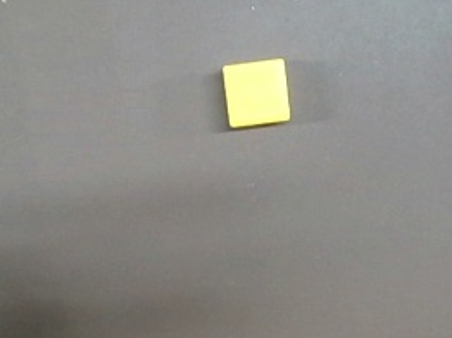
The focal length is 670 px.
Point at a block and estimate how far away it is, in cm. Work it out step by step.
Position in the image: (257, 99)
Edge pixels: (253, 63), (260, 125)
Size in pixels = √((260 - 253)² + (125 - 63)²) = 62 px
Physical size ≈ 5.1 cm
Distance = focal length × physical size / size in pixels = 670 × 5.1 / 62 = 55.1 cm
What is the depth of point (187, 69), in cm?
58.4
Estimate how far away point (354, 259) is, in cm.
62.2
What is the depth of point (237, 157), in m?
0.60
